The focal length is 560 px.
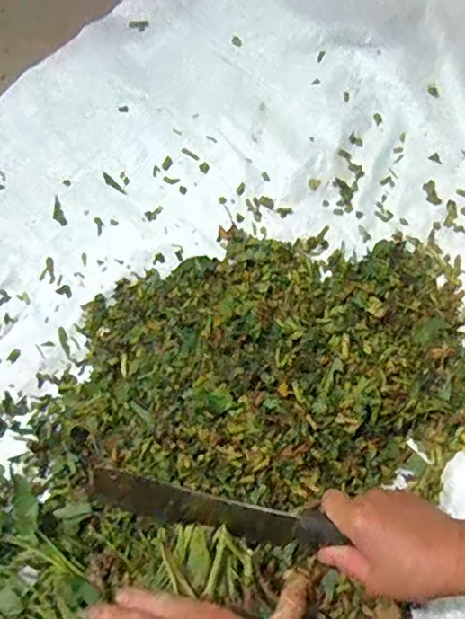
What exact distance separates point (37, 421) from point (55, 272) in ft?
0.530

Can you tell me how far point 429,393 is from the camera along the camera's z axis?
1.760ft

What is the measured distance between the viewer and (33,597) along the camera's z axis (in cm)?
48.9

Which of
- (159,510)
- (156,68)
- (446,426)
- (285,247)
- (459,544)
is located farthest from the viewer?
(156,68)

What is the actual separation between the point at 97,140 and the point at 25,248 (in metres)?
0.152

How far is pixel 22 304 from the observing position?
0.621 meters

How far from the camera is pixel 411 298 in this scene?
574mm

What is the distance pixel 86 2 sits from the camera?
727 mm

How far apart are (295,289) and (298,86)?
260mm

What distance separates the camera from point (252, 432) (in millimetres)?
506

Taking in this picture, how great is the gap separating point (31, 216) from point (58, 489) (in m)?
0.300

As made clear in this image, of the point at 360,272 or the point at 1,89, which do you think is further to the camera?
the point at 1,89

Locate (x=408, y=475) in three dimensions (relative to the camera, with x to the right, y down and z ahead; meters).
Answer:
(0.175, 0.165, 0.551)

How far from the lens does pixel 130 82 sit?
2.215ft

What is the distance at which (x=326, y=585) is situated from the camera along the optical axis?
0.472 metres

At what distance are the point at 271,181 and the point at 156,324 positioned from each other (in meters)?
0.215

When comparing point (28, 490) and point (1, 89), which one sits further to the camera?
point (1, 89)

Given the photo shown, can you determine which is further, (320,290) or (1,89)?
(1,89)

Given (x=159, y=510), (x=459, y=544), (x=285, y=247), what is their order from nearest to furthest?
(x=459, y=544) < (x=159, y=510) < (x=285, y=247)

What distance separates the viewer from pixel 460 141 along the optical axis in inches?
24.97

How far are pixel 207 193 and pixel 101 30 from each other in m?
0.259

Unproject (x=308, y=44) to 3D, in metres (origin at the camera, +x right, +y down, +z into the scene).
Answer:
(0.094, -0.324, 0.667)

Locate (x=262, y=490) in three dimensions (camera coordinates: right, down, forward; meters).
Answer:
(0.026, 0.158, 0.492)
